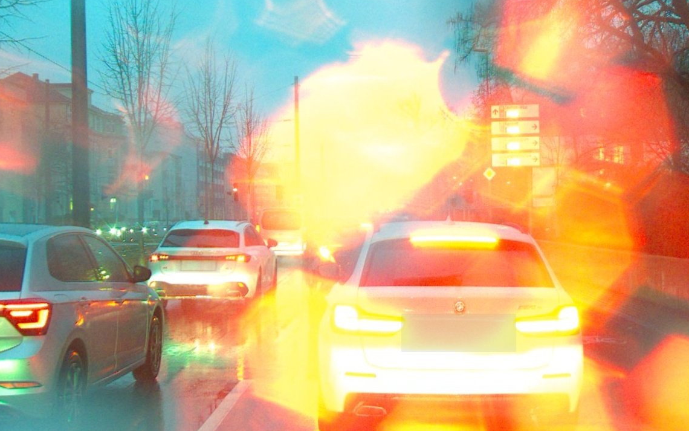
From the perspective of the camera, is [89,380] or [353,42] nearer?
[89,380]

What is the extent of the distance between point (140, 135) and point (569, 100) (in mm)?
17081

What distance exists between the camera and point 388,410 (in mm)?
6032

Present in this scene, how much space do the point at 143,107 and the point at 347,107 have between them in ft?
62.7

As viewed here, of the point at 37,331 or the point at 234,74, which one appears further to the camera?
the point at 234,74

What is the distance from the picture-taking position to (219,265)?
1578cm

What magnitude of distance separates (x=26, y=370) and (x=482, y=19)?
30.9m

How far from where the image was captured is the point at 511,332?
610 centimetres

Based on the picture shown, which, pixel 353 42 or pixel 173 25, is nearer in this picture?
pixel 173 25

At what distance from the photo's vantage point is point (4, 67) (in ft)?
47.2

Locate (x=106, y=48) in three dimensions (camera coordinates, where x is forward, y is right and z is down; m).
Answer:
(23.70, -5.66, -3.81)

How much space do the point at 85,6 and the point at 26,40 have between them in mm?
5100

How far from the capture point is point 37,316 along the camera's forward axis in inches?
250

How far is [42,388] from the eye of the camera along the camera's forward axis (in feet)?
20.6

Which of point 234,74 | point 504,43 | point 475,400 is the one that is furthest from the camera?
point 234,74

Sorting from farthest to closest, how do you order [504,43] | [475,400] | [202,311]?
[504,43] > [202,311] > [475,400]

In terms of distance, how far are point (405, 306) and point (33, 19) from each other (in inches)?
400

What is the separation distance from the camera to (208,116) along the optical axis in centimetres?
3448

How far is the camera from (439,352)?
6084mm

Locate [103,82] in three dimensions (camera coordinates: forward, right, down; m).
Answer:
(24.38, -5.89, -3.11)

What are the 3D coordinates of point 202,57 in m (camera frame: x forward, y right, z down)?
(34.94, -5.02, -5.33)

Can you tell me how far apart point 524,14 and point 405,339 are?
24.8 m

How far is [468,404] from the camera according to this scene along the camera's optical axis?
6014 mm
